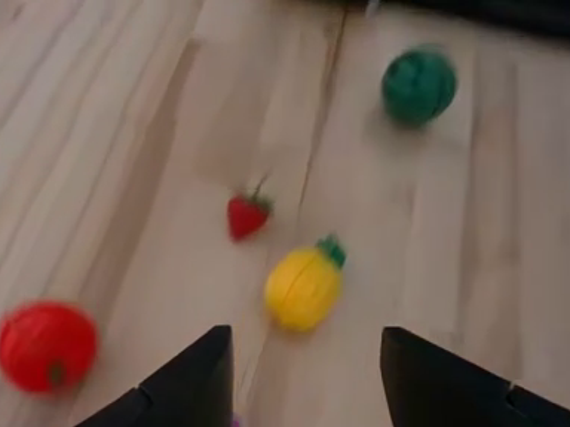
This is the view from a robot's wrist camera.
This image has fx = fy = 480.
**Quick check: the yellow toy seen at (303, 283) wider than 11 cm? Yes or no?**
no

